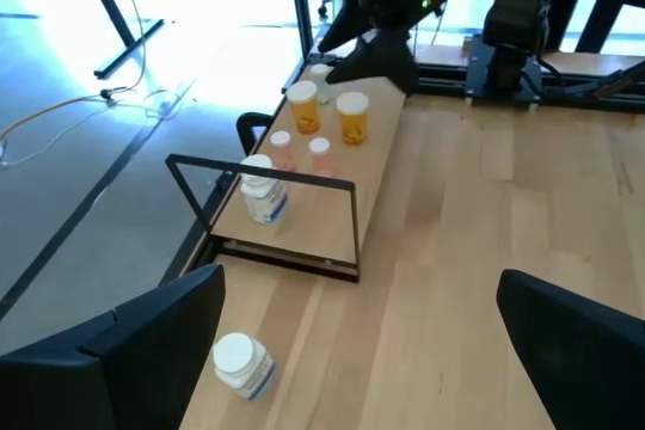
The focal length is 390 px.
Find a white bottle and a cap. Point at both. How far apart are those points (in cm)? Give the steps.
White bottle: at (245, 364), depth ~ 36.0 cm
Cap: at (354, 100), depth ~ 54.0 cm
Offset in the image plane ~ 32.2 cm
Depth offset = 54.0 - 36.0 = 18.0 cm
Total distance = sqrt(offset in the image plane**2 + depth offset**2) = sqrt(32.2**2 + 18.0**2) = 36.9 cm
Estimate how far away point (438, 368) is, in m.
0.42
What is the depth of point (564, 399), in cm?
8.1
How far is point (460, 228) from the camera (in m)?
0.53
